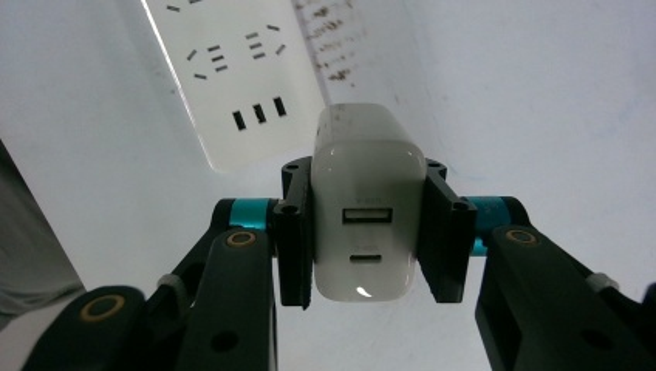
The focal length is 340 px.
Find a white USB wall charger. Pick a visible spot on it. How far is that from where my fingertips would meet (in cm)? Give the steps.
Where the fingertips would meet: at (353, 211), depth ≈ 11.2 cm
White USB wall charger: at (367, 192), depth ≈ 9.6 cm
Ahead = object depth - fingertip depth = 9.6 - 11.2 = -1.6 cm
Right of the fingertips ≈ 0.3 cm
Down from the fingertips ≈ -0.6 cm
Total distance = √(ahead² + right² + down²) = √((-1.6)² + 0.3² + (-0.6)²) = 1.7 cm
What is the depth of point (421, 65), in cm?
25.3
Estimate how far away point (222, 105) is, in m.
0.215
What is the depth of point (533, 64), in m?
0.264
